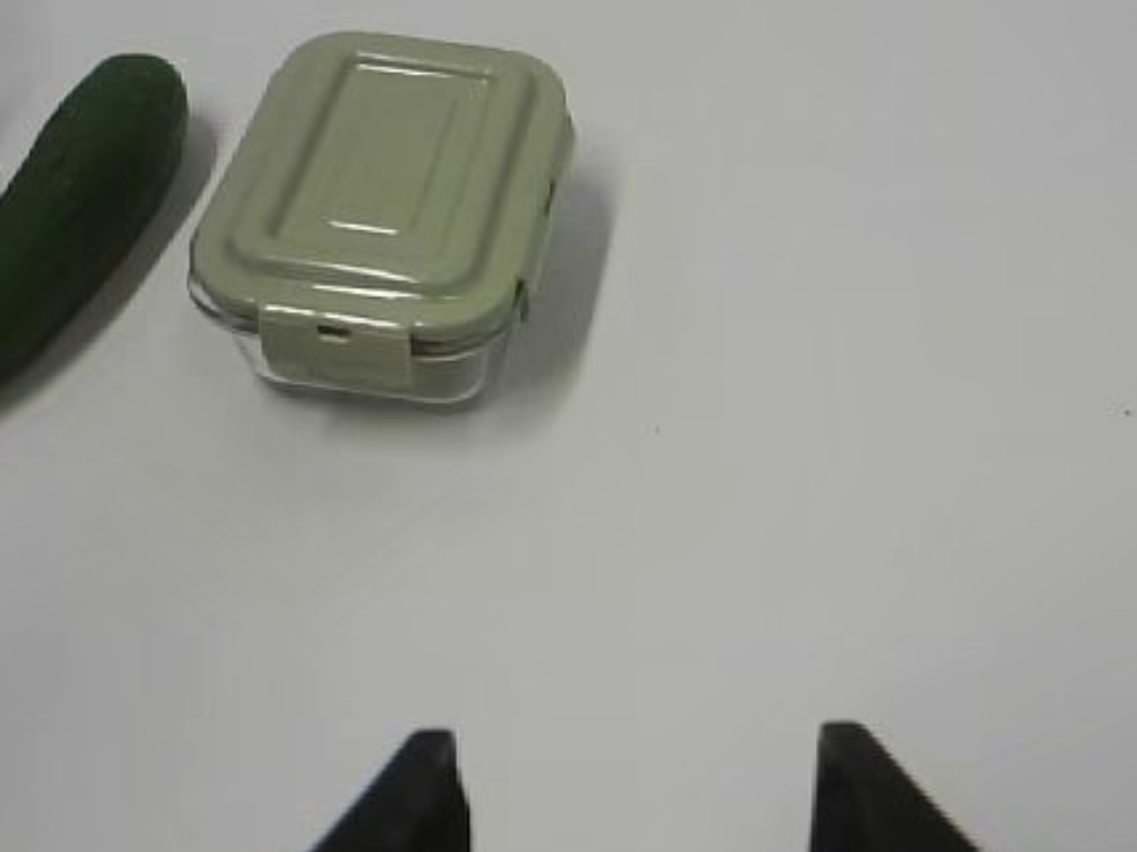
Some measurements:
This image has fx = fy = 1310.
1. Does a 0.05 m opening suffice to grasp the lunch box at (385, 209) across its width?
nope
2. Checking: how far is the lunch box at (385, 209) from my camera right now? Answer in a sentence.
In camera coordinates, the lunch box at (385, 209) has a depth of 0.415 m.
